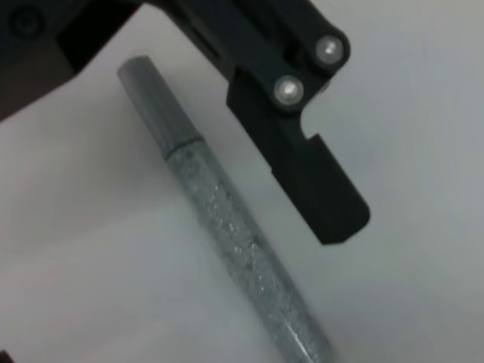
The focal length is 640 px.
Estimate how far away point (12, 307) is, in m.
0.197
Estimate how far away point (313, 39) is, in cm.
11.9
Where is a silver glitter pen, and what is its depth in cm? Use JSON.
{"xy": [238, 241], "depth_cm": 19.1}
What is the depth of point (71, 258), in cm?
20.0
